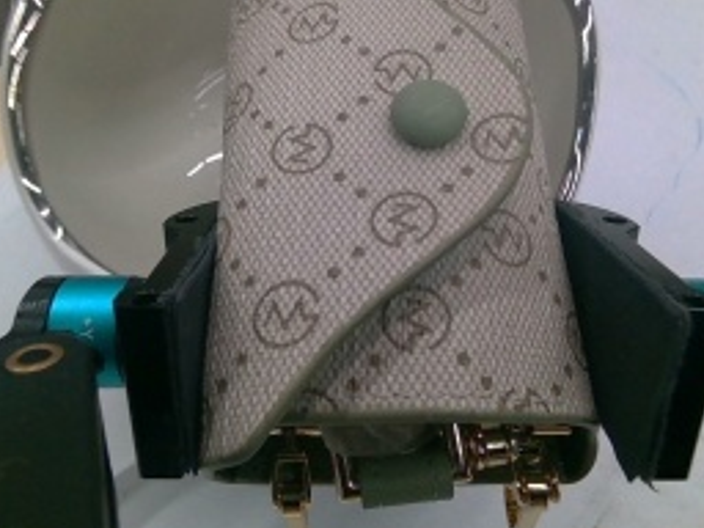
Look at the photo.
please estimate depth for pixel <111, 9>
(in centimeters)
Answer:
13.7 centimeters
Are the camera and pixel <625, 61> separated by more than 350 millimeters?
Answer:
Nope
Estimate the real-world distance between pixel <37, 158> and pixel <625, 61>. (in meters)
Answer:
0.224 meters
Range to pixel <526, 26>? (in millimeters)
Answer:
135 millimeters
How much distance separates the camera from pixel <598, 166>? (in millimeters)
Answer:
221 millimeters
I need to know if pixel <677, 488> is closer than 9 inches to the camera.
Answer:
Yep
